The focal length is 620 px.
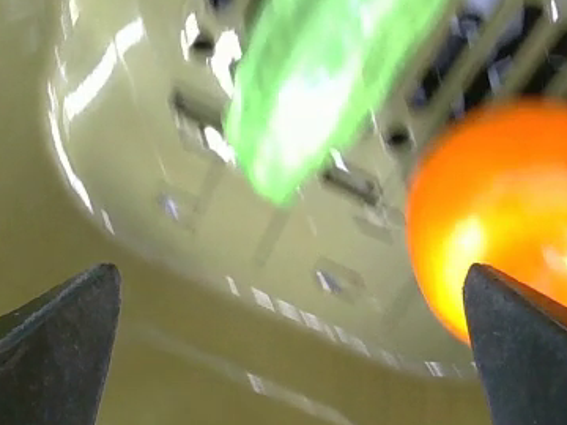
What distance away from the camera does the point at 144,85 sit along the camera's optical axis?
0.768ft

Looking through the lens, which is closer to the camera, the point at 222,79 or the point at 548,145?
the point at 548,145

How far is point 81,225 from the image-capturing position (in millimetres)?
271

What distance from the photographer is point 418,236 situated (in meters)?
0.195

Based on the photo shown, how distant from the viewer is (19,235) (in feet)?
0.810

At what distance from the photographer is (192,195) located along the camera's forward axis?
26.0 cm

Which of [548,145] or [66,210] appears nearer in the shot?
[548,145]

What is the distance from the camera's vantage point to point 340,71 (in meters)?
0.176

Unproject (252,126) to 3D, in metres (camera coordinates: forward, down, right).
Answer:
(0.196, -0.027, -0.010)

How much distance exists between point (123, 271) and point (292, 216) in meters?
0.081

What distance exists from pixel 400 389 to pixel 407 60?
0.155m

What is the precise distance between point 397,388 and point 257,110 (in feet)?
0.517

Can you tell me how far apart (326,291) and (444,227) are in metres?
0.100

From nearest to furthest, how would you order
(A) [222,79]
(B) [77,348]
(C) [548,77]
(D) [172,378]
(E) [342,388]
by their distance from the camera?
1. (B) [77,348]
2. (C) [548,77]
3. (A) [222,79]
4. (D) [172,378]
5. (E) [342,388]

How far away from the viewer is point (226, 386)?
0.260 meters

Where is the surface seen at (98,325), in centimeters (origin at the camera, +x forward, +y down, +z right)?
(13.7, 2.5, -4.1)

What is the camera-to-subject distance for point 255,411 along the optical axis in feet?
0.848

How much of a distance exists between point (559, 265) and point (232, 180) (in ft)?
0.430

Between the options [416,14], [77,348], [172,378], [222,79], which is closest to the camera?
[77,348]

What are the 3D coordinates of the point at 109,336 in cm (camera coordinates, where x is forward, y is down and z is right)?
(14.5, 2.9, -4.1)

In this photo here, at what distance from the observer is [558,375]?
98mm

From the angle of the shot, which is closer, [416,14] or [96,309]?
[96,309]
